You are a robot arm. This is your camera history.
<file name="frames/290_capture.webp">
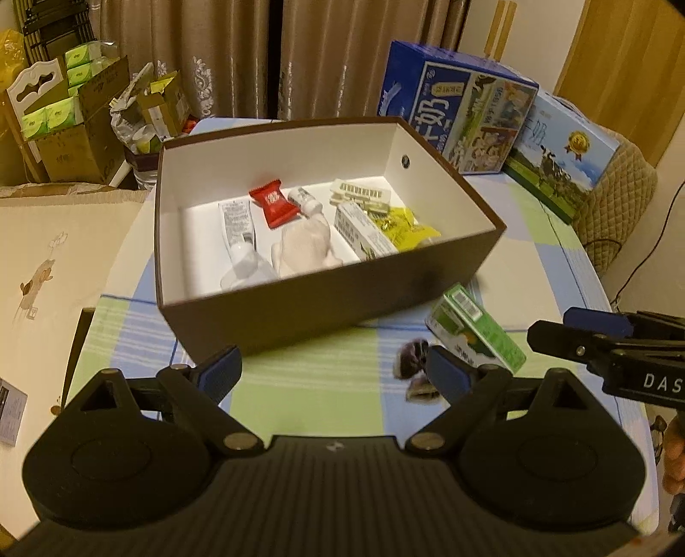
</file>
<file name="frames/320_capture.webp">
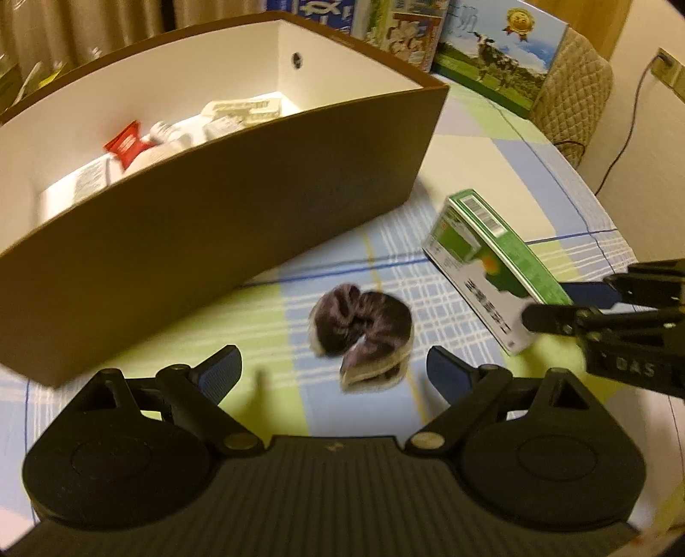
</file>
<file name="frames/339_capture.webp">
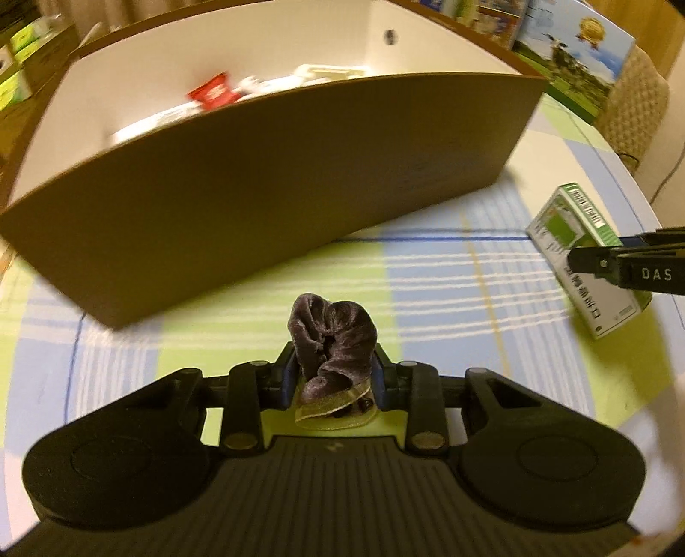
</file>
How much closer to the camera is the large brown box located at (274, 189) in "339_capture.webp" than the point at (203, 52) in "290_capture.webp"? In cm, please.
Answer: 105
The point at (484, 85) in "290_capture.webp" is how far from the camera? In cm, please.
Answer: 41
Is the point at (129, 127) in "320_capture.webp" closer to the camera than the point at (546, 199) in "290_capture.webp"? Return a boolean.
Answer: true
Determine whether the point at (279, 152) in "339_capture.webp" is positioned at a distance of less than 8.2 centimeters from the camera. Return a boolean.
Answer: false
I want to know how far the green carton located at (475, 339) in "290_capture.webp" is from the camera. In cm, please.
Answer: 30
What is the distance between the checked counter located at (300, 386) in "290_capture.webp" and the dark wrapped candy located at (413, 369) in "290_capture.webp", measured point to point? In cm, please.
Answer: 11
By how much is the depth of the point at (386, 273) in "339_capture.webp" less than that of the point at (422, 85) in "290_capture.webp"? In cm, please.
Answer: 17
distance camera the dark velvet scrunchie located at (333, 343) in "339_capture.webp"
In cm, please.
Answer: 14
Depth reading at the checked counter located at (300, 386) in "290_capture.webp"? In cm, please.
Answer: 30
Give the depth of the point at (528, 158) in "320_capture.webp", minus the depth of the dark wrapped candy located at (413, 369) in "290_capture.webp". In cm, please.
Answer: 6
